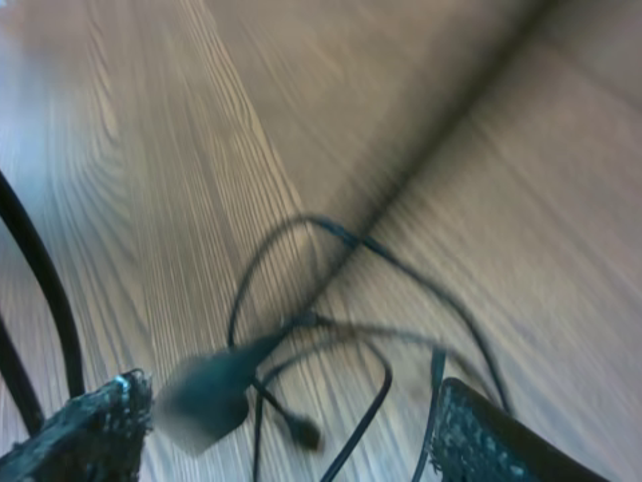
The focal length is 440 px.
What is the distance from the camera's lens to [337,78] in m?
0.54

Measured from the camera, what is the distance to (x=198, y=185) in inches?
17.58

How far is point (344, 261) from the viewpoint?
0.39 metres

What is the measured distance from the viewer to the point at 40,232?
16.54 inches

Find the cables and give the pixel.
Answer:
(304, 322)

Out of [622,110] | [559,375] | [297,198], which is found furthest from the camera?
[622,110]

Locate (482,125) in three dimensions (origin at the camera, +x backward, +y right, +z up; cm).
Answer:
(-47.8, 17.4, 12.6)

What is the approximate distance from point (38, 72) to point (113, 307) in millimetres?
421

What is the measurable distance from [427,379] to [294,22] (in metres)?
0.52

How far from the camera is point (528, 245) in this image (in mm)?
388

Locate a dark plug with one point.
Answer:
[207, 388]

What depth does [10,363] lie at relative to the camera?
34.3cm

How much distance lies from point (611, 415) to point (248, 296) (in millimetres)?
279

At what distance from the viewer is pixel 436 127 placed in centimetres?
47.9

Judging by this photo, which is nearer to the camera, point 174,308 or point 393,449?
point 393,449

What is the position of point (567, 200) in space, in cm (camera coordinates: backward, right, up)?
(-41.5, 22.9, 3.8)

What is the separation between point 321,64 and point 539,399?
1.448 ft

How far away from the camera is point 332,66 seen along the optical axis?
55.1cm

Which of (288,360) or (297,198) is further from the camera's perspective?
(297,198)
